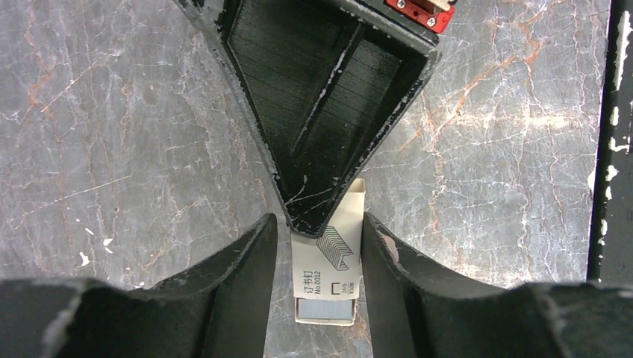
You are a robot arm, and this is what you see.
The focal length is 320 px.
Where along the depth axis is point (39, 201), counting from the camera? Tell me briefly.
Point (39, 201) appears at a camera distance of 25.3 centimeters.
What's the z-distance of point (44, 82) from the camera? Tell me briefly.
In camera coordinates, point (44, 82) has a depth of 25.1 centimeters.
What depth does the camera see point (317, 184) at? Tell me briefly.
From the viewpoint of this photo, point (317, 184) is 11.4 centimeters away.
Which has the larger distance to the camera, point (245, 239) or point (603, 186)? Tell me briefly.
Of point (245, 239) and point (603, 186), the one sitting further away is point (603, 186).
